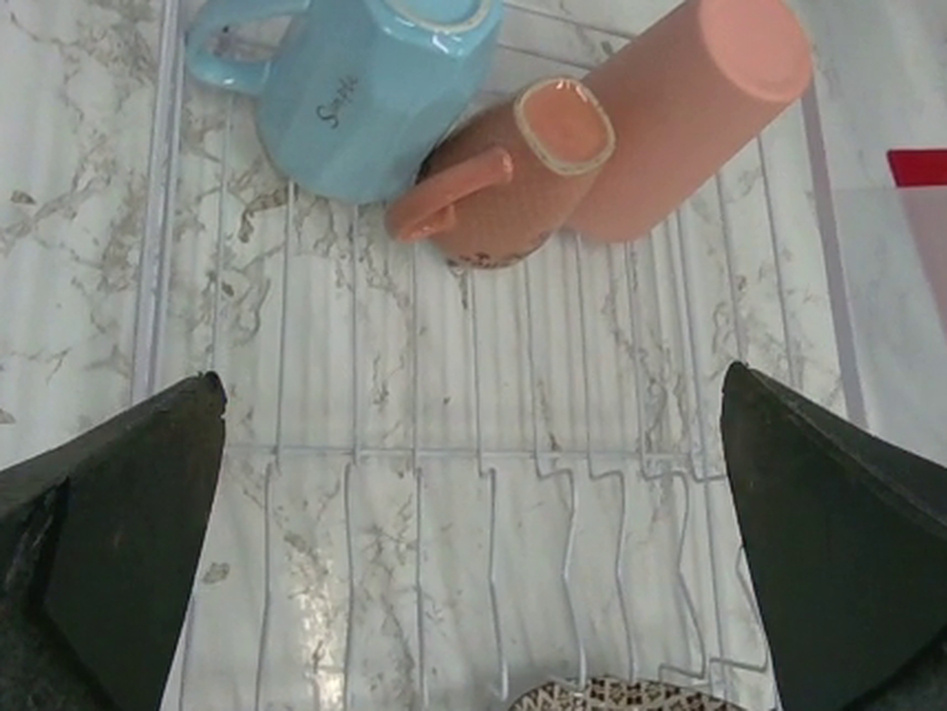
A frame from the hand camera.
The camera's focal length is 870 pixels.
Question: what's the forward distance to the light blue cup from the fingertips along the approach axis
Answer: 18.1 cm in the pointing direction.

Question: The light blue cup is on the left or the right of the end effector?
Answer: Left!

